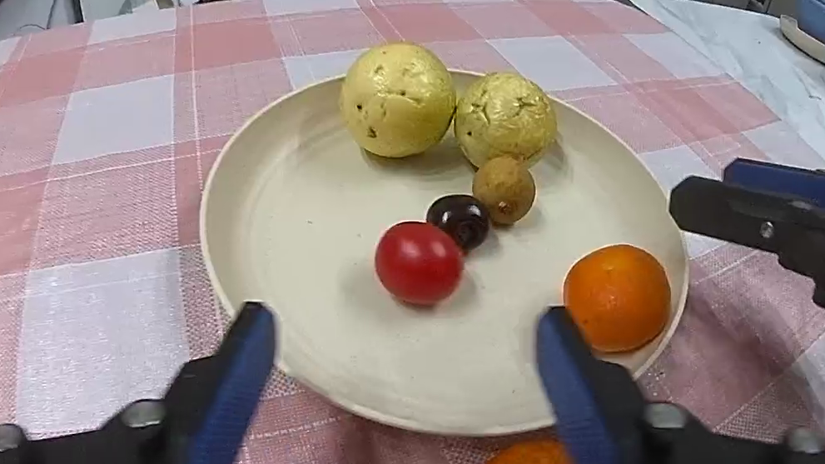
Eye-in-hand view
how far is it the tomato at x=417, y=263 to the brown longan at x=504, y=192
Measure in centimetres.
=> around 5.5 centimetres
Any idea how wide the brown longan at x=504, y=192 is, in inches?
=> around 1.0 inches
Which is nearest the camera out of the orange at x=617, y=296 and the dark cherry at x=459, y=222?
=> the orange
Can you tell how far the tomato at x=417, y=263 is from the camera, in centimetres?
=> around 17.0 centimetres
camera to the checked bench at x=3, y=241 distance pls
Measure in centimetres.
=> around 18.3 centimetres
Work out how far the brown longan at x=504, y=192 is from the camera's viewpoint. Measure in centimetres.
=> around 20.4 centimetres
